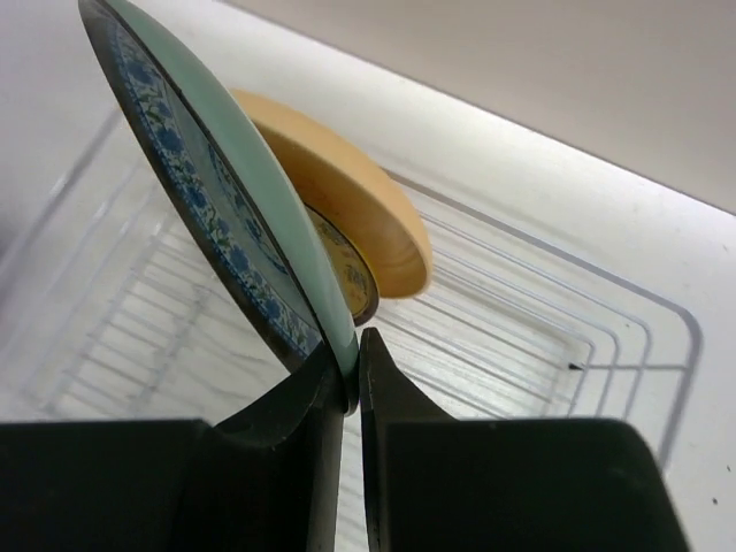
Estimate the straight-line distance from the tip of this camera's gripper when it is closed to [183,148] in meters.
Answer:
0.10

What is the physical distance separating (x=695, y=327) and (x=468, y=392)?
210 millimetres

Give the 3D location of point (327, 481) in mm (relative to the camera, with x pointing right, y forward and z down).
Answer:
(-7, 70, 31)

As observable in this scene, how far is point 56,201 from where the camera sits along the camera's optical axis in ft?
1.27

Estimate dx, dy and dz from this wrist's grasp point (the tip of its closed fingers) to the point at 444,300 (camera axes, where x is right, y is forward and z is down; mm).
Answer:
(68, 235, -1)

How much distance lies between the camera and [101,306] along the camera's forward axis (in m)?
0.37

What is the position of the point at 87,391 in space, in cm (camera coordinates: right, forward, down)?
(-22.0, 35.1, 8.8)

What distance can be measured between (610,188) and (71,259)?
1.567 feet

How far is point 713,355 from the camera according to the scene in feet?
1.26

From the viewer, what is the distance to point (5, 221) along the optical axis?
37.9cm

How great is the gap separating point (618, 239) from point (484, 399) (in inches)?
7.49

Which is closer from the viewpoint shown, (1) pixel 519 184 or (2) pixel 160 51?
(2) pixel 160 51

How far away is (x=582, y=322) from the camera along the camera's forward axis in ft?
1.27

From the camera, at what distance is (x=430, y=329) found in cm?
37.8

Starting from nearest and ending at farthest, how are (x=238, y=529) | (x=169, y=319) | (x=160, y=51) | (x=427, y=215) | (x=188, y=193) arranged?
(x=238, y=529)
(x=160, y=51)
(x=188, y=193)
(x=169, y=319)
(x=427, y=215)

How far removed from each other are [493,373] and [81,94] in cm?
44.3

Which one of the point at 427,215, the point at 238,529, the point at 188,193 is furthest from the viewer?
the point at 427,215

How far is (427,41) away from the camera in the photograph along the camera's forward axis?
39.0 cm

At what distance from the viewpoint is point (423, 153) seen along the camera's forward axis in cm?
41.6

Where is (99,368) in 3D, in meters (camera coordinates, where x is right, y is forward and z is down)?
(-0.214, 0.356, 0.070)

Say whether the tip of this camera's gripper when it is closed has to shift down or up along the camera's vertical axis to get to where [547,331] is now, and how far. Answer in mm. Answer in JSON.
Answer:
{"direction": "down", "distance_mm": 25}

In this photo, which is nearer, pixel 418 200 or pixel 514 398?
pixel 514 398

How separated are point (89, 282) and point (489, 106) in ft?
1.26

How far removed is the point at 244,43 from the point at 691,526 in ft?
1.86

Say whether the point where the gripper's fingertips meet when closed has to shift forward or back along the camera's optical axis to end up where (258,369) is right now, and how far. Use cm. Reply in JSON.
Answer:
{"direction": "forward", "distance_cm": 21.3}

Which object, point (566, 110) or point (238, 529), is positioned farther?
point (566, 110)

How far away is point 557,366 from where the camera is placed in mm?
376
